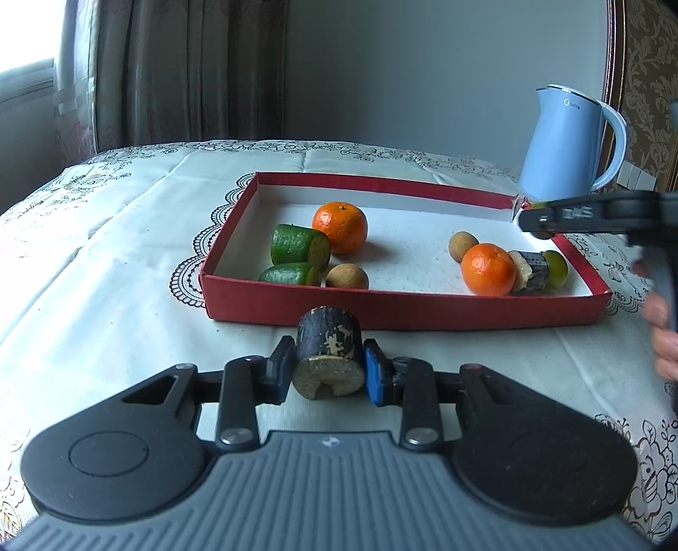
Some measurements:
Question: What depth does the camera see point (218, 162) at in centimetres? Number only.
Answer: 45.3

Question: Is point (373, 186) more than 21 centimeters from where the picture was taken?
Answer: yep

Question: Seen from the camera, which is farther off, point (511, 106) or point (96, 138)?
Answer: point (511, 106)

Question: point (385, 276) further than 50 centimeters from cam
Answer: nope

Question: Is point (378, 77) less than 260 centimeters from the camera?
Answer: yep

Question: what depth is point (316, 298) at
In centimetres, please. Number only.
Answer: 16.9

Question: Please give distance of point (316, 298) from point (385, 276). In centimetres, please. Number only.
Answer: 8.4

